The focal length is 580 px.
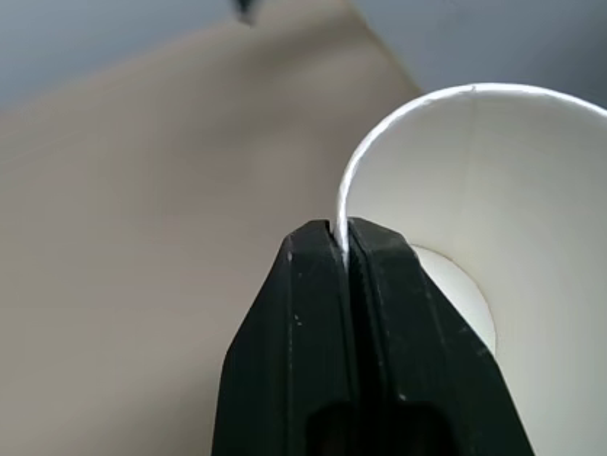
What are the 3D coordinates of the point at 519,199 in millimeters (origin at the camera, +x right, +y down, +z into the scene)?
(48, -6, 129)

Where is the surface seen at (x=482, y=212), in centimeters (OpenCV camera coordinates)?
(4.2, -0.4, 13.8)

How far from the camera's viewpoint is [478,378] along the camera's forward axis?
0.207 ft

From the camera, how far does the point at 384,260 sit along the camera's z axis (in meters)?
0.08

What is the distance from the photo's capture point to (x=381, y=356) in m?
0.06

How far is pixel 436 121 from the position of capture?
0.11 meters

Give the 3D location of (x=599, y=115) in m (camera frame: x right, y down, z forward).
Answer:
(0.053, -0.020, 0.105)

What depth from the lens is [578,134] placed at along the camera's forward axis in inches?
4.27

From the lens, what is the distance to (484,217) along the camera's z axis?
0.456ft

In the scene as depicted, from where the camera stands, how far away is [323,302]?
70 millimetres

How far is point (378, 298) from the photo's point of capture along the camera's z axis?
0.07 metres

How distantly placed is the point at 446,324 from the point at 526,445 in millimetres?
15

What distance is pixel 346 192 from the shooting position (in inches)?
3.64
